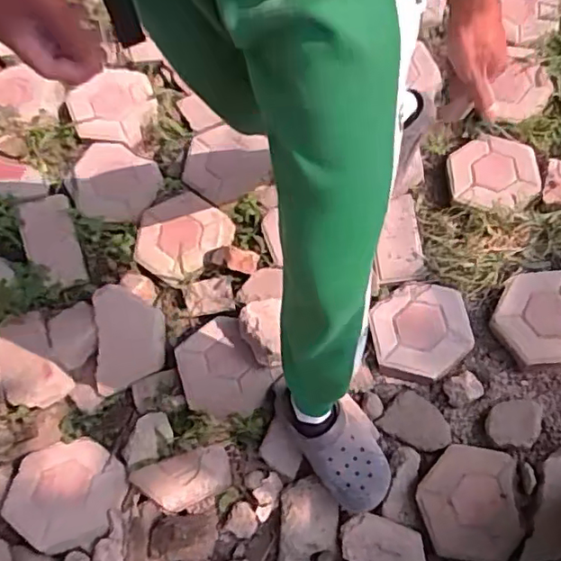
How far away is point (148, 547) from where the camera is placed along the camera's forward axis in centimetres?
105.8

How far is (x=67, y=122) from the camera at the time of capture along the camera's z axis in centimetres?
153.3

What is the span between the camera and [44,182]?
146.9 cm

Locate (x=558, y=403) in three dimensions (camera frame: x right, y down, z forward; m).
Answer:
(0.535, 0.239, 0.983)

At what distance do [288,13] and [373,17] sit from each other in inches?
2.63

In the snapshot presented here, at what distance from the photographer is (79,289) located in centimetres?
133.4

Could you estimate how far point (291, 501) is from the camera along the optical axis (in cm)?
99.7

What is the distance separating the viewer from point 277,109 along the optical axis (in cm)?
53.2

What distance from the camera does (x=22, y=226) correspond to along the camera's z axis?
1.385 meters

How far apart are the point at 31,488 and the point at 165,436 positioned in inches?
10.03

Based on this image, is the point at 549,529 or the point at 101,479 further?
the point at 101,479

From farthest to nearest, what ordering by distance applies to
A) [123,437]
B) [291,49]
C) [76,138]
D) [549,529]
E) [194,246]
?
[76,138] → [194,246] → [123,437] → [549,529] → [291,49]

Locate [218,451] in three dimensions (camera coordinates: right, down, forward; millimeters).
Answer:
(-110, 339, 1107)

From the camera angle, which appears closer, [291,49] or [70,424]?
[291,49]

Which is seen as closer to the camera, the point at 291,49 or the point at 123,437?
the point at 291,49

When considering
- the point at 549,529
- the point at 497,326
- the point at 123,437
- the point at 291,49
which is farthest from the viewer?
the point at 123,437

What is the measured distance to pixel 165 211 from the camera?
53.88 inches

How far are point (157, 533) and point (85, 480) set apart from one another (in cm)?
18.2

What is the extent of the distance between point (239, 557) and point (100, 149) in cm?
97.6

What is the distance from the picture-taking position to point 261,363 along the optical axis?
1127mm

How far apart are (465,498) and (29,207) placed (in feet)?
3.633

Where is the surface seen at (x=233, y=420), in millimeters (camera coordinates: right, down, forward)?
(-82, 284, 1125)

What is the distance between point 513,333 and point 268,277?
1.756 feet
